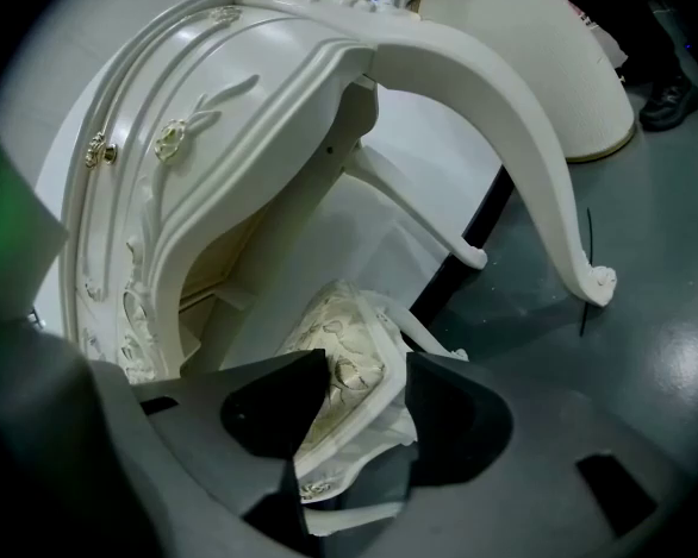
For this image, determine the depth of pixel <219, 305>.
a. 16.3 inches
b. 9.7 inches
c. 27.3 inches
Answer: a
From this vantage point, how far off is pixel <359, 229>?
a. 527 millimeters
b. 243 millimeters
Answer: a
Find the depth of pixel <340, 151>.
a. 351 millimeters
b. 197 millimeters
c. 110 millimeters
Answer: a
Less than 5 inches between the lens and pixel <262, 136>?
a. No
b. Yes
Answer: b
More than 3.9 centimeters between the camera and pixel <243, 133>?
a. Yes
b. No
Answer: a
